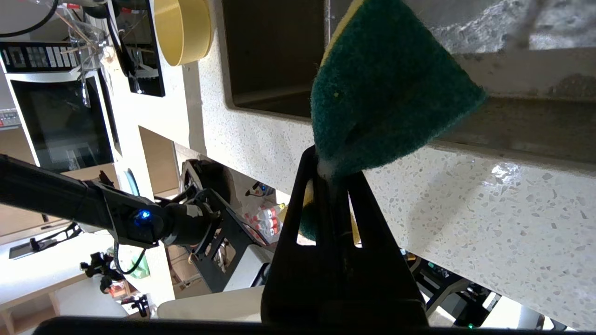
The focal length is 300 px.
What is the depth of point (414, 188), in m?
0.245
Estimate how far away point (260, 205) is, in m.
2.083
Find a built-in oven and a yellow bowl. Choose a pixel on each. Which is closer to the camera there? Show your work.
Built-in oven: at (63, 110), depth ≈ 111.5 cm
Yellow bowl: at (183, 22), depth ≈ 40.6 cm
Comparison: 40.6 < 111.5
Answer: yellow bowl
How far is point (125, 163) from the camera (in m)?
1.297
